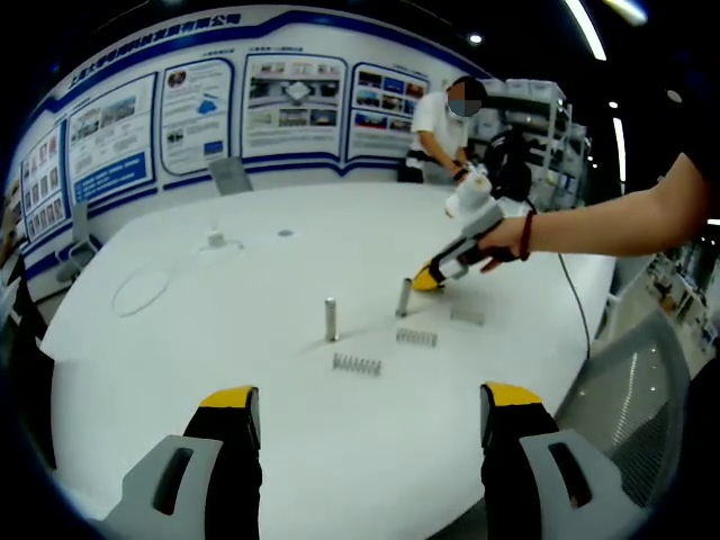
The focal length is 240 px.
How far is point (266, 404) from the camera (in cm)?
19.8
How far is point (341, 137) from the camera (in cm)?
203.6
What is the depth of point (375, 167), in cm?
237.7
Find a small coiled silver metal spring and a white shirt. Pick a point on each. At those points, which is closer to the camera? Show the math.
Small coiled silver metal spring: pixel (349, 362), depth ≈ 25.5 cm
White shirt: pixel (431, 117), depth ≈ 122.4 cm
Compare the depths: 25.5 < 122.4
Closer: small coiled silver metal spring
